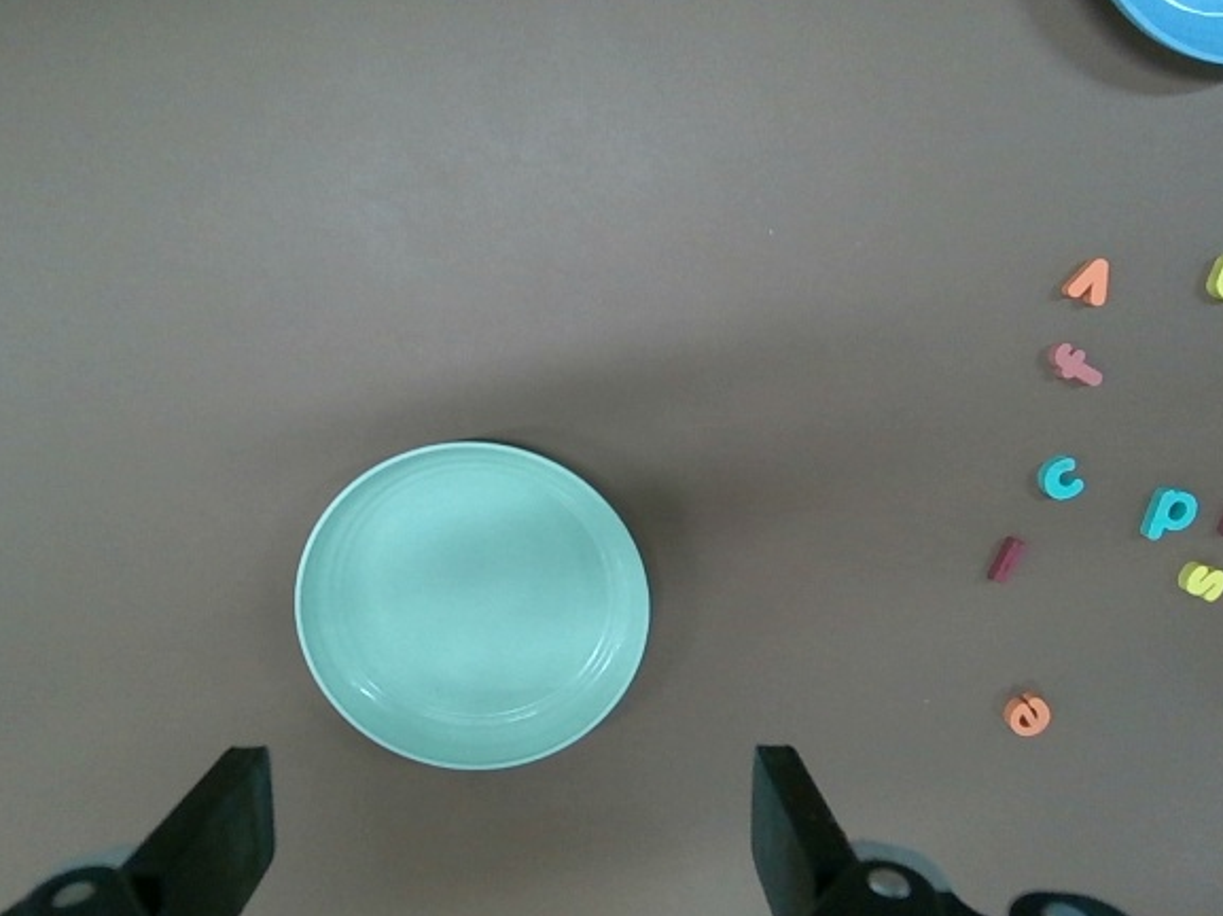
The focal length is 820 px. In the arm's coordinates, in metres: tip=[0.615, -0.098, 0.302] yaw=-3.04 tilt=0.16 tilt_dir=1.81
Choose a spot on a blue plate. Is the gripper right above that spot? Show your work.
Blue plate: at (471, 588)
Spot straight below the gripper: (534, 430)
Error right in the picture ≈ -0.039 m
Error up in the picture ≈ -0.091 m
Picture right, in the arm's axes = (cos(yaw), sin(yaw)) = (cos(-3.04), sin(-3.04)) = (-0.995, -0.101)
Picture up, in the arm's axes = (-sin(yaw), cos(yaw)) = (0.101, -0.995)
Move = error right · picture right + error up · picture up = -0.039 · (-0.995, -0.101) + (-0.091) · (0.101, -0.995) = (0.030, 0.094) m
New position = tip + move = (0.615, -0.098) + (0.030, 0.094) = (0.645, -0.004) m
Distance to move = √(0.030² + 0.094²) = 0.099 m
Lined up (within 0.02 m)? 0.099 ≥ 0.02, so no
